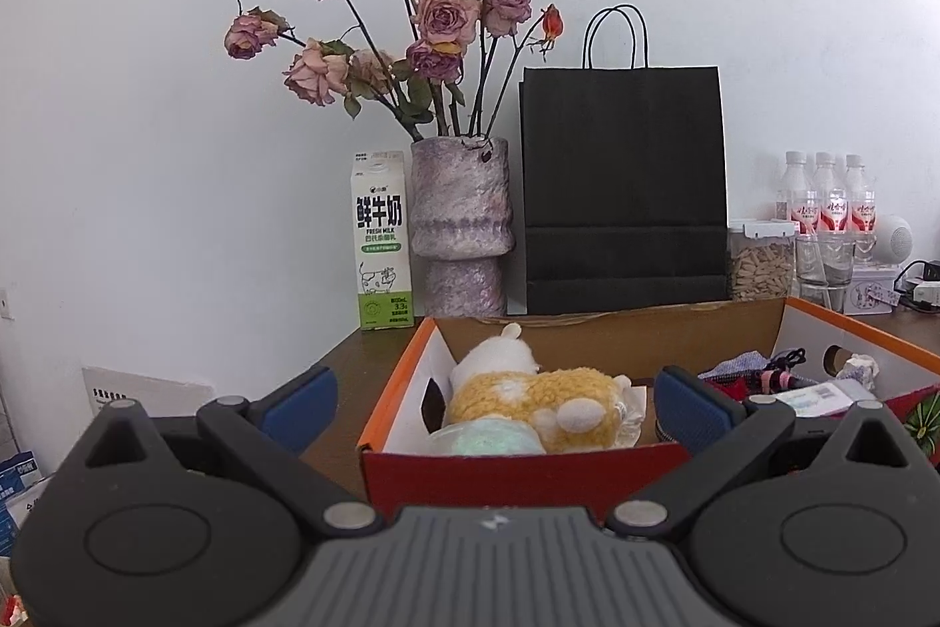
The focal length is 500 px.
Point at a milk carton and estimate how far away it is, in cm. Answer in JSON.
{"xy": [383, 242], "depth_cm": 62.3}
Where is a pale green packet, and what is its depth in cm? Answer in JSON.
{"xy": [494, 442], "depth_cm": 20.7}
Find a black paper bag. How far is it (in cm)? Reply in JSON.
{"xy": [624, 188], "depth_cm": 58.2}
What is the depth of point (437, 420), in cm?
29.3
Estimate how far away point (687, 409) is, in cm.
11.3
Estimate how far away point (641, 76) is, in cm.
57.6
